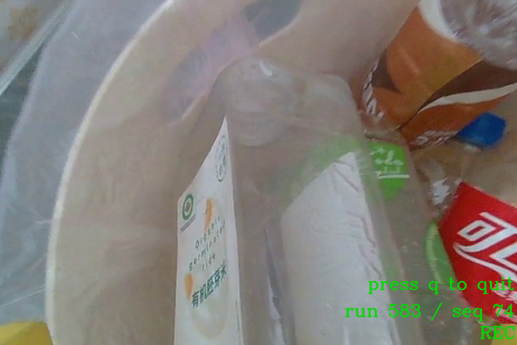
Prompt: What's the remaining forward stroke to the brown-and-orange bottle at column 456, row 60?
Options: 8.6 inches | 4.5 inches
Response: 4.5 inches

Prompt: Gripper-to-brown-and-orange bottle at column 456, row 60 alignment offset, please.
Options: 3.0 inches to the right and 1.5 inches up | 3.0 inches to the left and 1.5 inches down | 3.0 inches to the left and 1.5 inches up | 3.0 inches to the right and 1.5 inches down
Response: 3.0 inches to the right and 1.5 inches up

